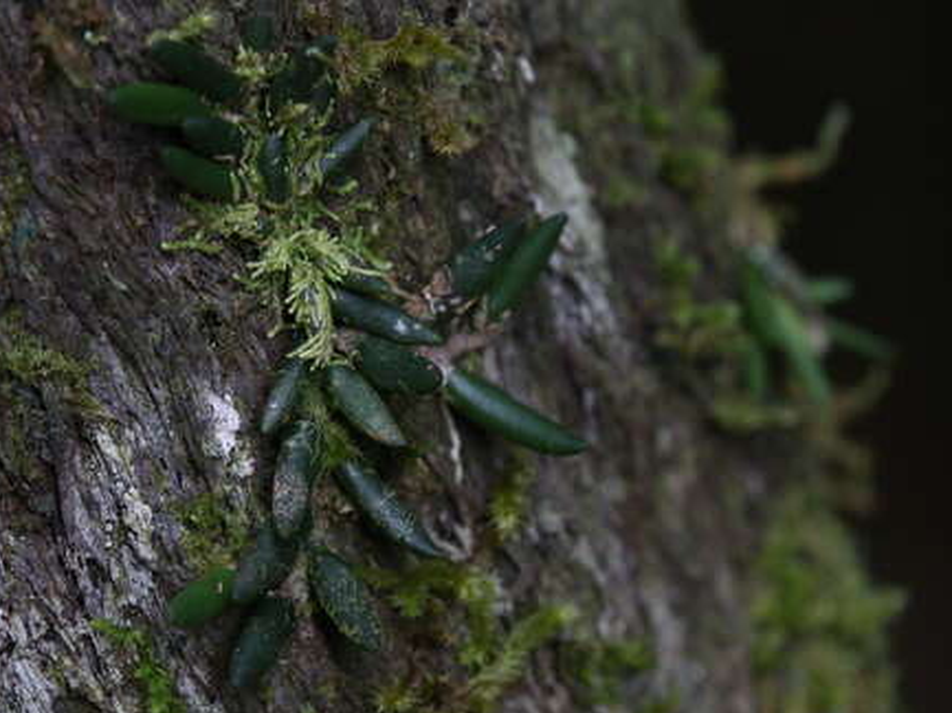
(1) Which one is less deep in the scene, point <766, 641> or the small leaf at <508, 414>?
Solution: the small leaf at <508, 414>
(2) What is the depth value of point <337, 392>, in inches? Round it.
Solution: 11 in
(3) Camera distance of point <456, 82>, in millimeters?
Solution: 287 mm
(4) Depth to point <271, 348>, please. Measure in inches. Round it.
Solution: 11 in
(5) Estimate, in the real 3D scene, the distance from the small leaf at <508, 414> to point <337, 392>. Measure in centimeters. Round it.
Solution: 3 cm
